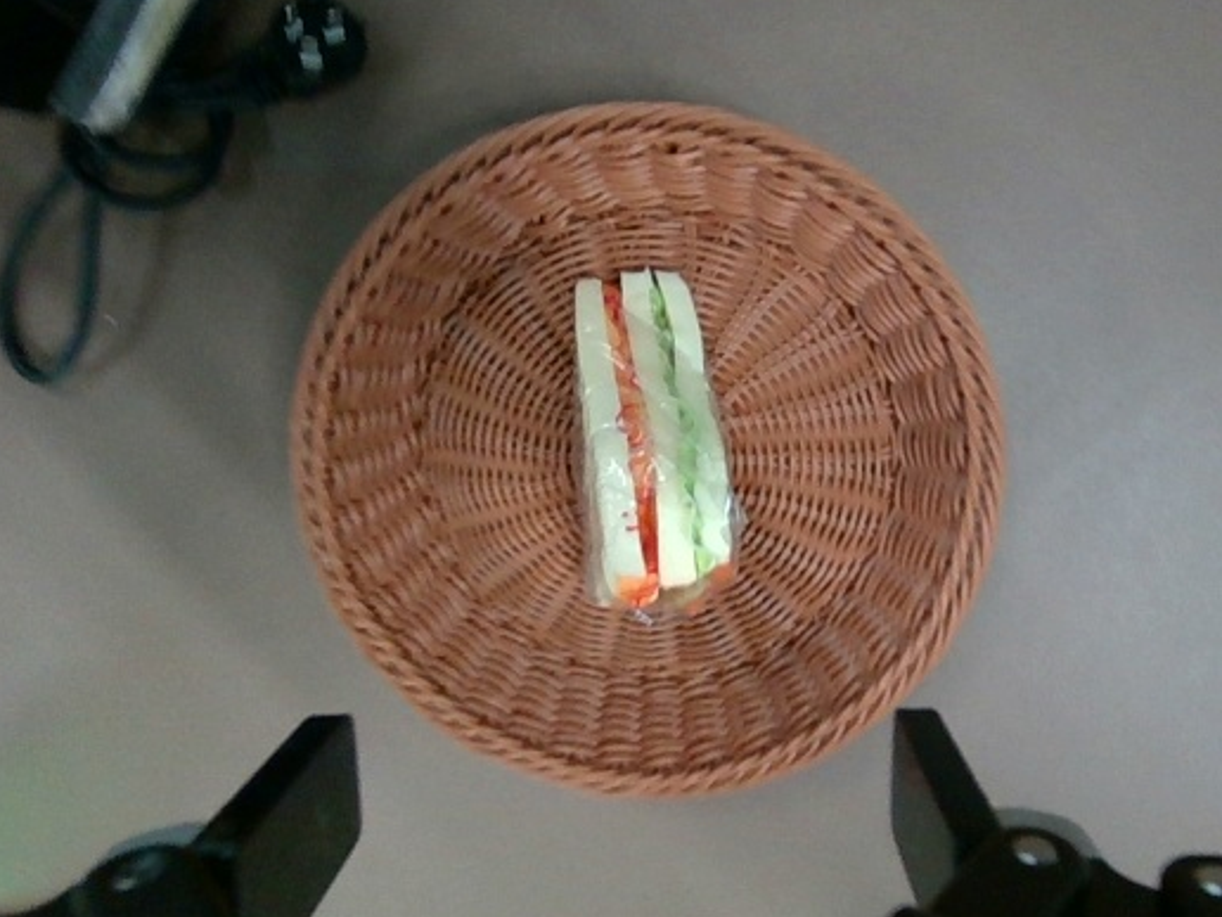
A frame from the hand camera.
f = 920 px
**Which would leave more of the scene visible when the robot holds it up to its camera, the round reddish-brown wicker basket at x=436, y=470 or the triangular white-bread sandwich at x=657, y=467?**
The triangular white-bread sandwich.

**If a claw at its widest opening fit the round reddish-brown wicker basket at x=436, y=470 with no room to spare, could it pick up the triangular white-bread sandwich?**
Yes.

